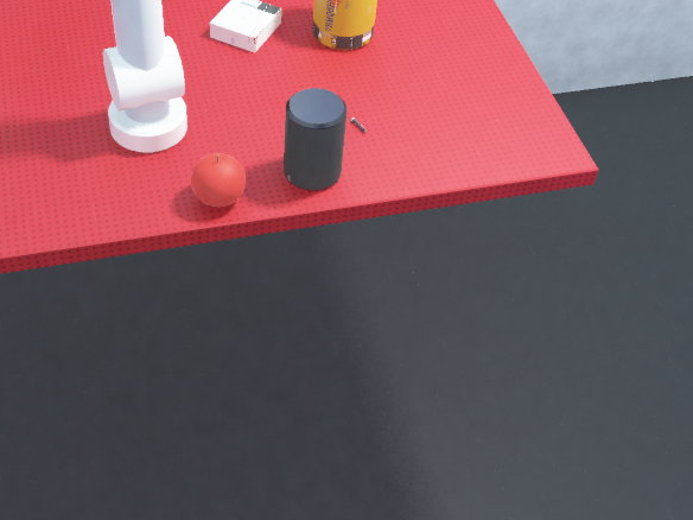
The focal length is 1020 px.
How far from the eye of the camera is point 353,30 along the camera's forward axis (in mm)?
1451

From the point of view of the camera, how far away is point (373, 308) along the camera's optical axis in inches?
94.08

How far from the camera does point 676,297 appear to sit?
2.482 meters

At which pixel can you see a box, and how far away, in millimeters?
(246, 23), 1464 millimeters

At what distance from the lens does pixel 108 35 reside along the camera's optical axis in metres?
1.467

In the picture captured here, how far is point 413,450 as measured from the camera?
84.41 inches

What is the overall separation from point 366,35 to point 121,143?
1.299ft

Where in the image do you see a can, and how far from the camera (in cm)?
(313, 138), 121.7 cm

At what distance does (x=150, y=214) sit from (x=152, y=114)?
0.450 ft

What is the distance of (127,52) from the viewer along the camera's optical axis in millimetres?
1220

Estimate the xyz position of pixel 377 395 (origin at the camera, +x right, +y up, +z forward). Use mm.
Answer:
(68, -296, 2228)

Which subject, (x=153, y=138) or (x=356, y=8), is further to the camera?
(x=356, y=8)

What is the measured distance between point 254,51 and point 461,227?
121.8 centimetres

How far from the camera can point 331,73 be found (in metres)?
1.446

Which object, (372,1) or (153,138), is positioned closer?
(153,138)

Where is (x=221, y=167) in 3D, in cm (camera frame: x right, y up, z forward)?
(-14.9, 10.9, 121.6)

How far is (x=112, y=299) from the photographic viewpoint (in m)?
2.348

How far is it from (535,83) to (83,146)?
2.079ft
